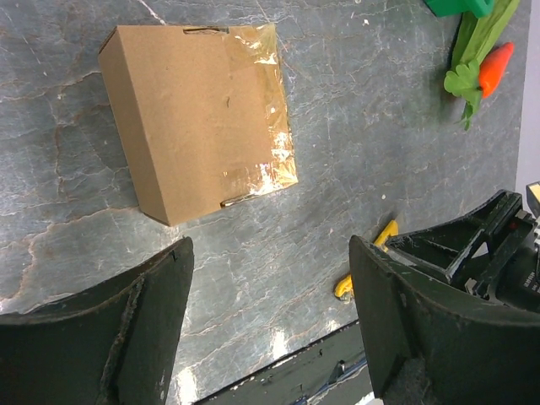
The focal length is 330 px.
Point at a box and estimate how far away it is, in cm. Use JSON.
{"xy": [196, 92], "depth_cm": 19.5}
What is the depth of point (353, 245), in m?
0.140
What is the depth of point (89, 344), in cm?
6.6
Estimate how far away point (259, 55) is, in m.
0.217
